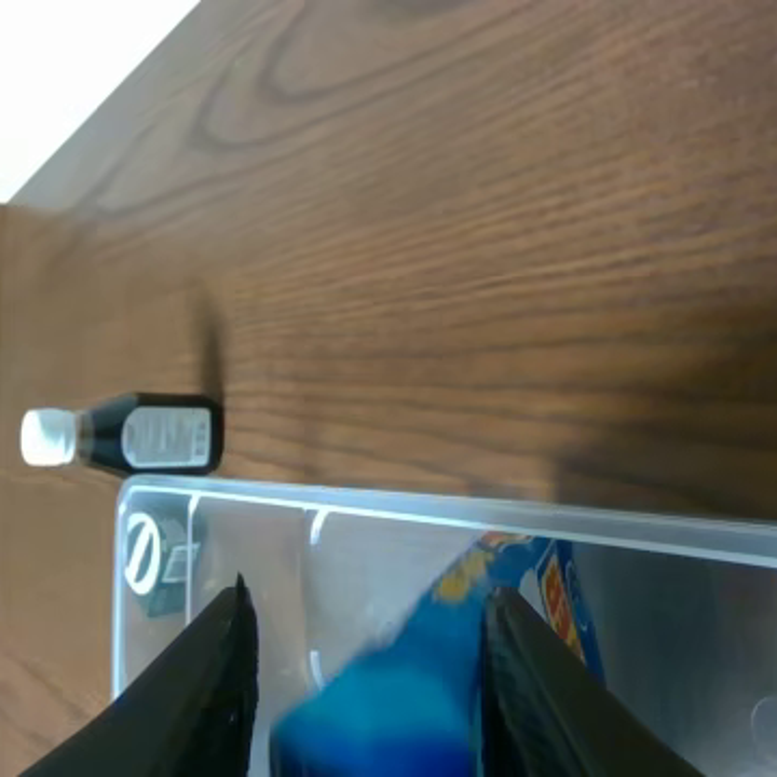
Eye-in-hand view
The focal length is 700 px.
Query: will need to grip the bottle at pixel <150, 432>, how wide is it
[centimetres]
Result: 4.4 centimetres.
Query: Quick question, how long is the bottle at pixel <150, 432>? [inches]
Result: 4.4 inches.
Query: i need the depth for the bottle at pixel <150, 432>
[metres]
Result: 0.404 metres.
